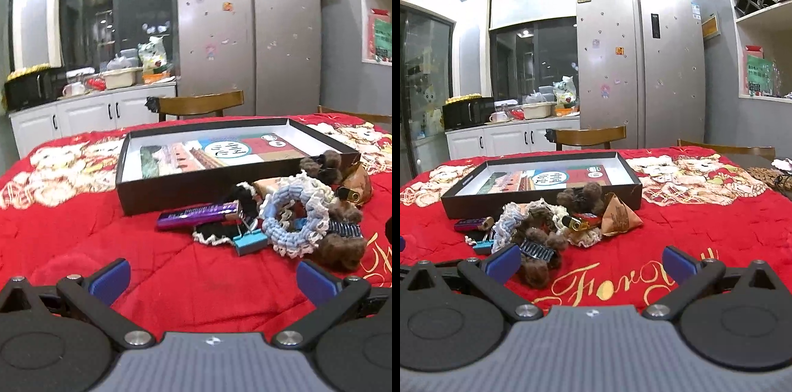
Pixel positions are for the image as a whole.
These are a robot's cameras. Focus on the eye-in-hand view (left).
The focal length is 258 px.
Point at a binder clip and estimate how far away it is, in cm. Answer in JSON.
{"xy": [250, 243], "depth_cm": 20.8}
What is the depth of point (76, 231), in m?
0.246
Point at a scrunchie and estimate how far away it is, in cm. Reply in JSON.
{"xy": [296, 219], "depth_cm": 21.9}
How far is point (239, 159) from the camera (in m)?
0.390
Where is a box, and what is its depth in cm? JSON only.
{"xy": [180, 192], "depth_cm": 27.2}
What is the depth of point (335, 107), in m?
1.458
